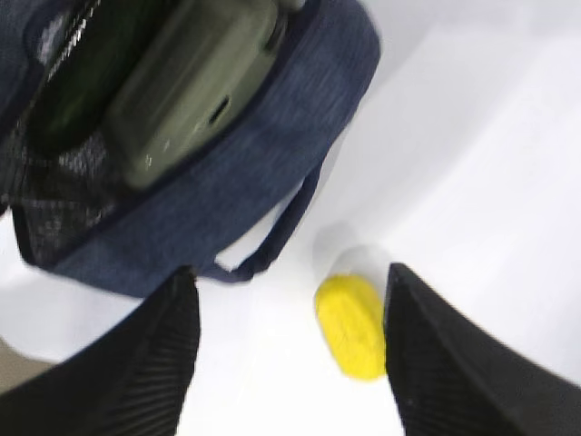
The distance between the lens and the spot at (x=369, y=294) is 27.2 centimetres.
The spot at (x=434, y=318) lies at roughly 9.0 centimetres from the camera.
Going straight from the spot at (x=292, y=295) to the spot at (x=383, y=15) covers 19.6 centimetres.
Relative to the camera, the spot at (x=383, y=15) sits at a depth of 29.1 centimetres.
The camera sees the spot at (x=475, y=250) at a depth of 25.8 centimetres.
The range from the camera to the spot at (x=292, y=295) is 31.0 centimetres.
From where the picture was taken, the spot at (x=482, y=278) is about 25.5 centimetres away.
